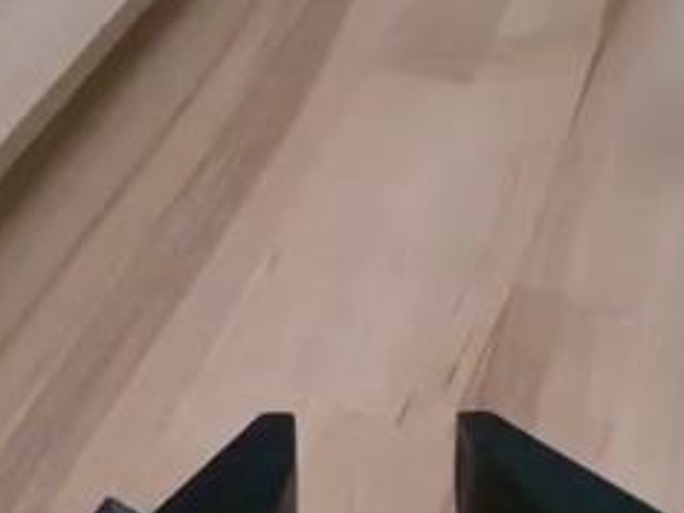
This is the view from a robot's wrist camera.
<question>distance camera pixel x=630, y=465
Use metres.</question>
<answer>0.302</answer>
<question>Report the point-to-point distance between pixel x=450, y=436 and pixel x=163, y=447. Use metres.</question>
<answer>0.094</answer>
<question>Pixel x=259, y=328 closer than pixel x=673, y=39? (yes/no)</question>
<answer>Yes</answer>
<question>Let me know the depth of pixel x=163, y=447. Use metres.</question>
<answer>0.305</answer>
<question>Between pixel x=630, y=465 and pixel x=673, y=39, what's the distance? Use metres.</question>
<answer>0.231</answer>
